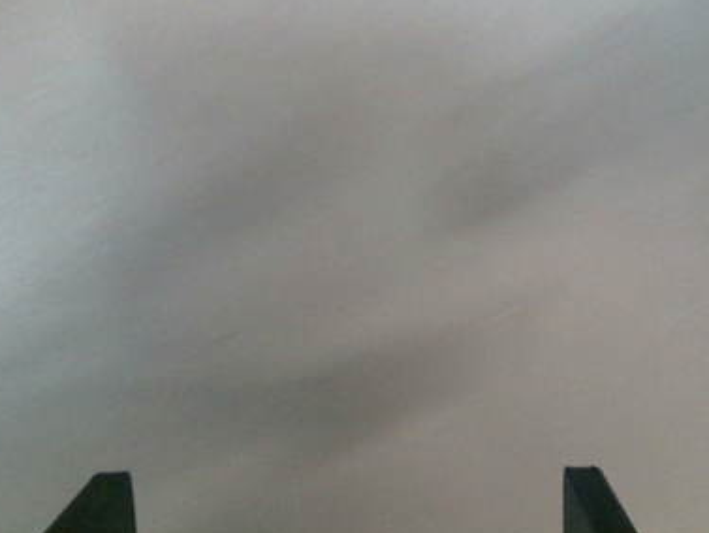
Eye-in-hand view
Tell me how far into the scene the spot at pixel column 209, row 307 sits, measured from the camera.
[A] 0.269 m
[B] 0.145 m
[A]
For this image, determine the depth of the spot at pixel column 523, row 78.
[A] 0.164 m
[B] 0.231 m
[B]
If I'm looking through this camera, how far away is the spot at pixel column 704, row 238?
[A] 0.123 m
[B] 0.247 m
[B]
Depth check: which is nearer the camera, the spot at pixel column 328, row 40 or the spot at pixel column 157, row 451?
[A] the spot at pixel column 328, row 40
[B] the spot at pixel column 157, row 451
[A]
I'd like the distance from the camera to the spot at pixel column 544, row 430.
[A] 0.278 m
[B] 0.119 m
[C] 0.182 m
[A]
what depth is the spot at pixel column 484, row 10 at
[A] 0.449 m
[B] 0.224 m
[B]
